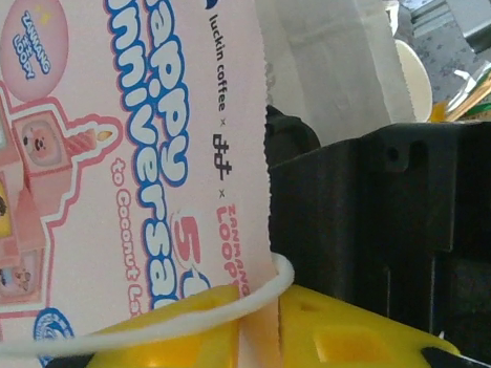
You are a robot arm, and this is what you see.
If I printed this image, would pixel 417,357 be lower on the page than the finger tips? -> Yes
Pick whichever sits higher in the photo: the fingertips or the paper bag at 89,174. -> The paper bag at 89,174
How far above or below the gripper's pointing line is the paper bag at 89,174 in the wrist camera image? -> 0.4 inches up
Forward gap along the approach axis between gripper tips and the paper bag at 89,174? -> 1.7 inches
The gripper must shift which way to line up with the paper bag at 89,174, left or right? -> Left
